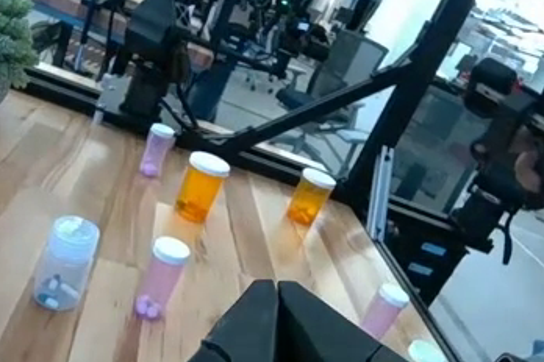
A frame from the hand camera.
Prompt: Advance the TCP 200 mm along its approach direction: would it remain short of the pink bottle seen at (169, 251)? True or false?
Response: true

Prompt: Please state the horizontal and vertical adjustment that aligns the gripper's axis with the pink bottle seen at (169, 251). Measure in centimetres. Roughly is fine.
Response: You'd move 6 cm left and 10 cm down.

